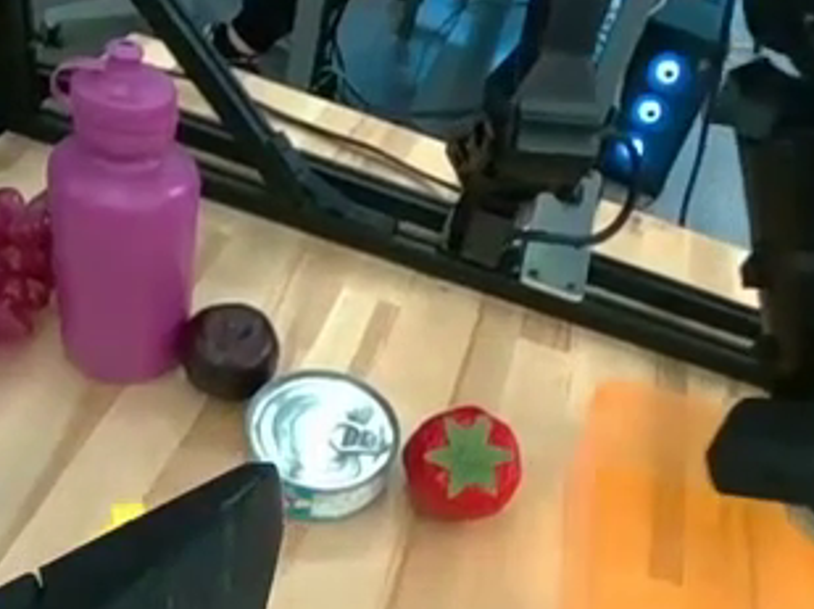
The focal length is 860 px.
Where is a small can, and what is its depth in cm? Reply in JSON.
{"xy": [320, 420], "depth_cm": 48.3}
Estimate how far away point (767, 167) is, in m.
0.35
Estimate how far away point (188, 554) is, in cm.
8.1
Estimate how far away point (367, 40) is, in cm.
264.3
